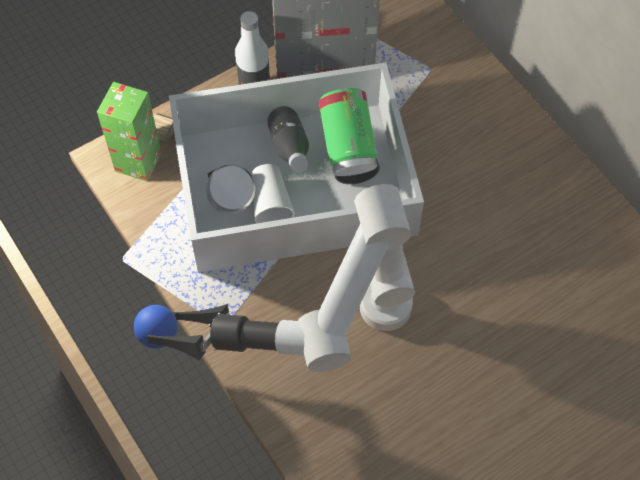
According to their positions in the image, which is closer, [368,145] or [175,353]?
[368,145]

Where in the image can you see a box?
(130, 131)

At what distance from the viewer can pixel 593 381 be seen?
1912mm

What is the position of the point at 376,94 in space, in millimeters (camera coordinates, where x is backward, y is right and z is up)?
(-2141, 107, 274)

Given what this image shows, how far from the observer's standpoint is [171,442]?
272.3 cm

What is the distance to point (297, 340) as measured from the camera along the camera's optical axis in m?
1.725

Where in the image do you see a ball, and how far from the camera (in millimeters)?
[155,324], 1807 millimeters

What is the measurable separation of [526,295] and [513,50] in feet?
1.756

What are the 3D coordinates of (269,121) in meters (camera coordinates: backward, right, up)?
(-2.097, -0.093, 0.219)

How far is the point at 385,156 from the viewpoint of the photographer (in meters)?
2.119

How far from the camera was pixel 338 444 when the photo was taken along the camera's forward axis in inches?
73.18

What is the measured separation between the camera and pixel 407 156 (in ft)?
6.498

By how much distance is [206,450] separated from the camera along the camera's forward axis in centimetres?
271.4

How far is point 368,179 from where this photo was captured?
2.084m

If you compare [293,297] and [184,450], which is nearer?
[293,297]

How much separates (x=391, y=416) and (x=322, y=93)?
61.7cm

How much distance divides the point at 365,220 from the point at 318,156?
0.480m

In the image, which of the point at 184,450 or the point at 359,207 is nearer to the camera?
the point at 359,207

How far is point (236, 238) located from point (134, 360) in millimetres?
1000
